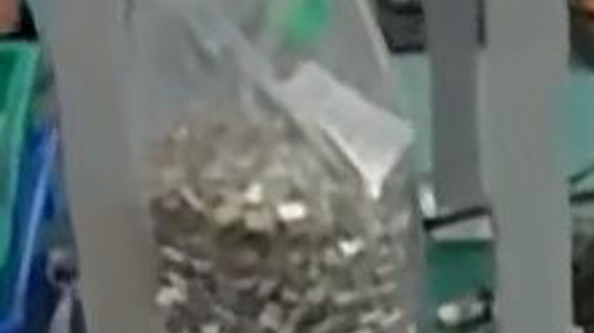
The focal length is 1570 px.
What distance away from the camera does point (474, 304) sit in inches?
33.95

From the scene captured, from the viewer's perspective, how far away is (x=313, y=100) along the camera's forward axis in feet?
2.22

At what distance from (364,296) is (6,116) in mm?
481

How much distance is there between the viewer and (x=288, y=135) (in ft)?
2.22

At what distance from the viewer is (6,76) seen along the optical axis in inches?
40.33

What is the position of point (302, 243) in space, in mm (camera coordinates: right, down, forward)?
(2, 31, 633)

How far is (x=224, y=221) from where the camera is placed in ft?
2.08

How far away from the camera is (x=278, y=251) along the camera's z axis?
632mm

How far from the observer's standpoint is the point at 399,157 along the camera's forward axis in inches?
27.32

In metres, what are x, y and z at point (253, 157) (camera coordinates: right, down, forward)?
(-0.018, -0.004, 0.668)

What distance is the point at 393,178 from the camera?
2.220 feet

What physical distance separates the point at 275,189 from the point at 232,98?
0.170 feet

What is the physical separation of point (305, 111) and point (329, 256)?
0.07 m

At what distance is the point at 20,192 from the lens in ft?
2.80

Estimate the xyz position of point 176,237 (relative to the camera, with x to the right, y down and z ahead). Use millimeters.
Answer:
(-50, 29, 641)
